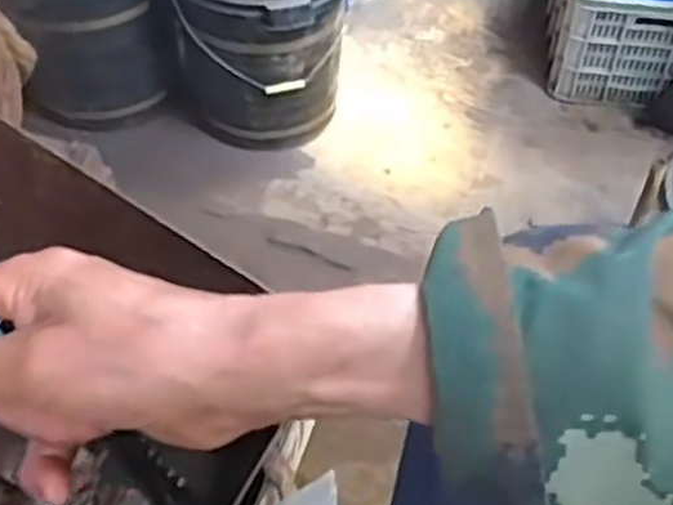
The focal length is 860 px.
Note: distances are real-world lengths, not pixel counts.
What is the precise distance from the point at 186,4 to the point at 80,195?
3.980 ft

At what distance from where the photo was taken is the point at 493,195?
1.822 metres

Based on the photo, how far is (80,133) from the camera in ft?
6.071

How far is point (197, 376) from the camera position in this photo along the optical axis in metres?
0.296

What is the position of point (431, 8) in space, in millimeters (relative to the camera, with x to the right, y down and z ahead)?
(244, -628, 2200)

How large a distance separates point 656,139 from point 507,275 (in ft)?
5.808

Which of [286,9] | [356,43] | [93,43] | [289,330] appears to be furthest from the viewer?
[356,43]

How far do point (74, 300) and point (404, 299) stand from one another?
118mm

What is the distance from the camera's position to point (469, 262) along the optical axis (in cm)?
31.5

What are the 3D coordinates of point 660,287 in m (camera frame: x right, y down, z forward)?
(0.116, 0.013, 0.308)

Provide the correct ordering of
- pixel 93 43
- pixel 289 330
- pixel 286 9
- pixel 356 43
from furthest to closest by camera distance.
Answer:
pixel 356 43, pixel 93 43, pixel 286 9, pixel 289 330

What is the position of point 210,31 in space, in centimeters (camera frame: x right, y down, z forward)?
(-24.1, -42.5, 165.3)

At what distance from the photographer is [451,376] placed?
11.71 inches

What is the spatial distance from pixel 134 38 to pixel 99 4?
0.307 feet

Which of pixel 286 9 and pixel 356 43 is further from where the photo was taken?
pixel 356 43

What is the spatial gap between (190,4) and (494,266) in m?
1.414

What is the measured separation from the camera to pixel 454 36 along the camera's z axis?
2157 mm

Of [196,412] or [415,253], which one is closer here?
[196,412]

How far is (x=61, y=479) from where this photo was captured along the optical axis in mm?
333

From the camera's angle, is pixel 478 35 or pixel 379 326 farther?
pixel 478 35

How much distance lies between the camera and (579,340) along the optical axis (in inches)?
11.67

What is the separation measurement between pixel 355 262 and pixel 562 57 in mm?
693

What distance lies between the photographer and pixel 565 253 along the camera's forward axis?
1.063 feet
